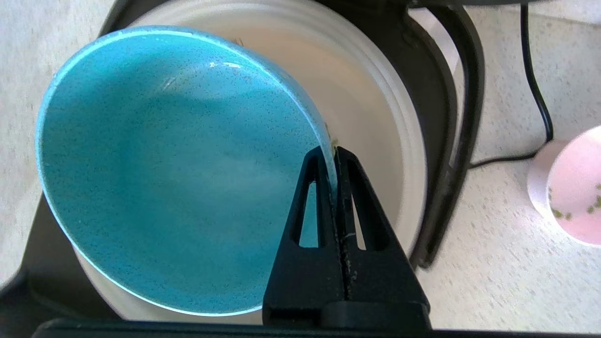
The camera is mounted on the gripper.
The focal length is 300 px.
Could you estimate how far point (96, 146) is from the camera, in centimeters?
About 13.6 cm.
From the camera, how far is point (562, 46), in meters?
About 0.320 m.
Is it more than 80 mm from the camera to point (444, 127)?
Yes.
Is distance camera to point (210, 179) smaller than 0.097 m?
No.
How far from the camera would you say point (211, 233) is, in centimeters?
About 15.4 cm.
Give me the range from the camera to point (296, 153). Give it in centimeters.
About 14.7 cm.
